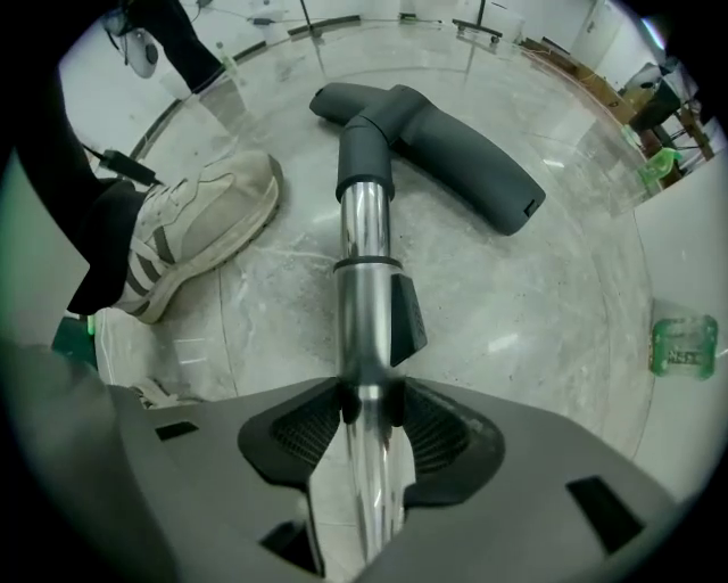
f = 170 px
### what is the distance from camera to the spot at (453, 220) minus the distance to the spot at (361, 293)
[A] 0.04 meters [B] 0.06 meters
A

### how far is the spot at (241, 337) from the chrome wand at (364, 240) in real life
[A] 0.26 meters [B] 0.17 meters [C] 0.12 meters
C

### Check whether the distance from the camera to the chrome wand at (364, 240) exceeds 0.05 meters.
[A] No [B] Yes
B

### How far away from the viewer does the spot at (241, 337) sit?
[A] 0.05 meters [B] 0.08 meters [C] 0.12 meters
C

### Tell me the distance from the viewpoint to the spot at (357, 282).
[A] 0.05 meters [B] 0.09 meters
B

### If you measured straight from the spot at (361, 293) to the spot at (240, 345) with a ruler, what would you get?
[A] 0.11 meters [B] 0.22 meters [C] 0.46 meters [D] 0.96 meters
A

